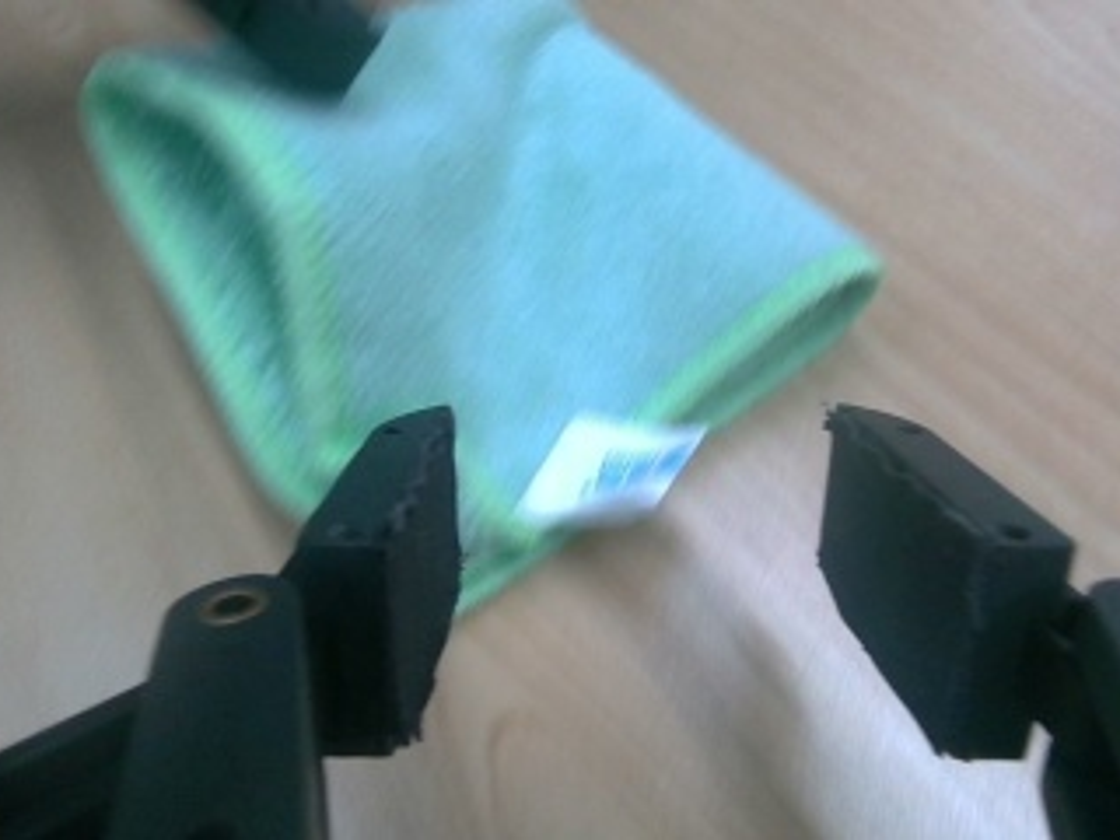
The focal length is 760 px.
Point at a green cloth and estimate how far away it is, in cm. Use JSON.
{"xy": [488, 236], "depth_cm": 16.3}
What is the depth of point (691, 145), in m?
0.168
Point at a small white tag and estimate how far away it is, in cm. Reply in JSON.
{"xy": [607, 477], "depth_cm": 13.7}
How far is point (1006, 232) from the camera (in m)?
0.178
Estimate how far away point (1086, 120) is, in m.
0.192
